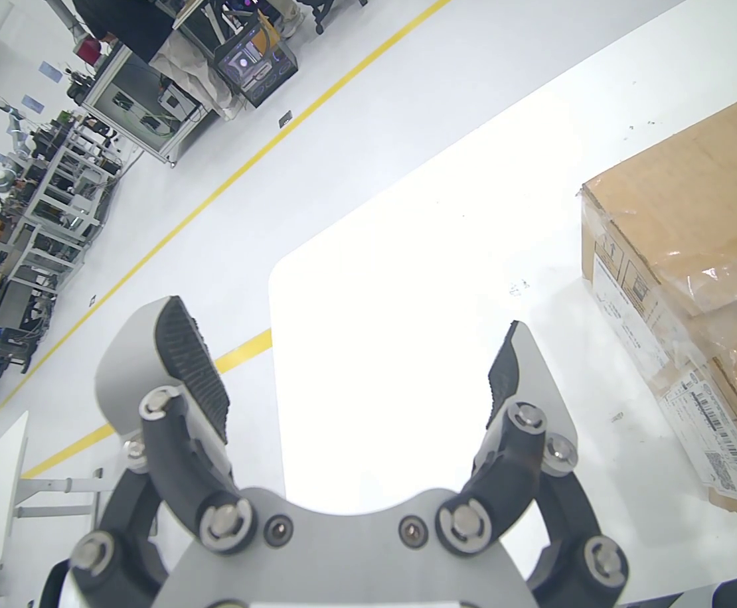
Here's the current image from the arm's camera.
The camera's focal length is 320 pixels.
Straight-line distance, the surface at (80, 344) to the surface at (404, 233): 3.57 m.
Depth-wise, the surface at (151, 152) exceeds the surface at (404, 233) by 2.25 m.
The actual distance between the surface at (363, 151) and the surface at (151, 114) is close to 2.34 m.
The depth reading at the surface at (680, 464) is 0.27 m.
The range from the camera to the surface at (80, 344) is 2.71 m.
